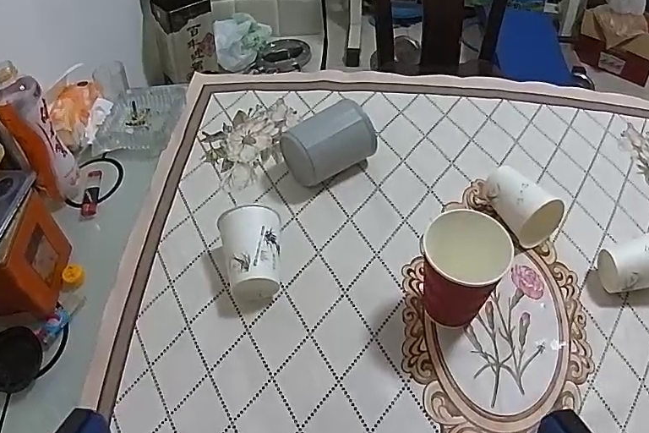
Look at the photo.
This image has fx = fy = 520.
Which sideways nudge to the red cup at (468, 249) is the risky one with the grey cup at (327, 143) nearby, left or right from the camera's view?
Left

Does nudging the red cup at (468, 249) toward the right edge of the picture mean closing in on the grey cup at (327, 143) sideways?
No

